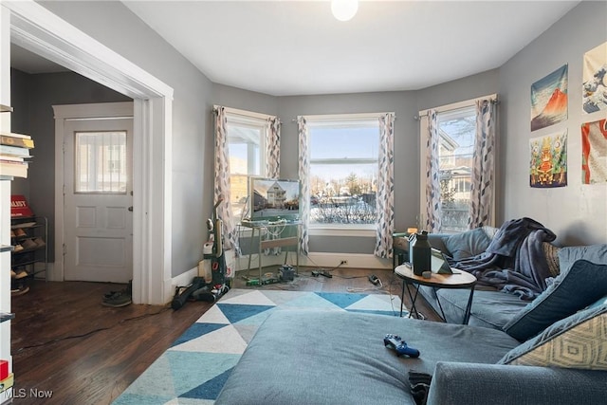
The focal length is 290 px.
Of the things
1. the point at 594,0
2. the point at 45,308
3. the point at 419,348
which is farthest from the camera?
the point at 45,308

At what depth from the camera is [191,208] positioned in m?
3.61

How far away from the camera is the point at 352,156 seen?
15.1 feet

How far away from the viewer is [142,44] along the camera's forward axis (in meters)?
2.62

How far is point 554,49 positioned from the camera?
266 cm

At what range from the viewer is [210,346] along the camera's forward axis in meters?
2.16

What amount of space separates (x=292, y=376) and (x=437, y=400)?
1.67ft

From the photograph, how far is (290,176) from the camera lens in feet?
15.1

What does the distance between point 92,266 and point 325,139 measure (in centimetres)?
369

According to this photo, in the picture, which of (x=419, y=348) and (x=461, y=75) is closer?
(x=419, y=348)

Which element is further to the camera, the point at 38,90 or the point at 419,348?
the point at 38,90

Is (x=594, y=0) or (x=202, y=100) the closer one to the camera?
(x=594, y=0)

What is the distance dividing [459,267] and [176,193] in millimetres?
3058

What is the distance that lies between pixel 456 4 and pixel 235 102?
2.95 m

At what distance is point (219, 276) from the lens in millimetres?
3365

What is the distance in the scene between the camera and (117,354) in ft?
6.81

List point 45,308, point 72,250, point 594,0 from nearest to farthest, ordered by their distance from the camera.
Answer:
point 594,0 < point 45,308 < point 72,250

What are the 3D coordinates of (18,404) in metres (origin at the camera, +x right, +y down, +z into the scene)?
(-1.54, 1.09, 1.57)

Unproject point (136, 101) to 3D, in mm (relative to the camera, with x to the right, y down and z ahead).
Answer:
(-1699, -1030, 2945)

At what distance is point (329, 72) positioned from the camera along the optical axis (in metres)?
3.70

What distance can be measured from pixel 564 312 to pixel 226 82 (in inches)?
165

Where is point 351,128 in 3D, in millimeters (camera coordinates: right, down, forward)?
(760, -1174, 4605)

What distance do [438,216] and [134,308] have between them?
385 cm
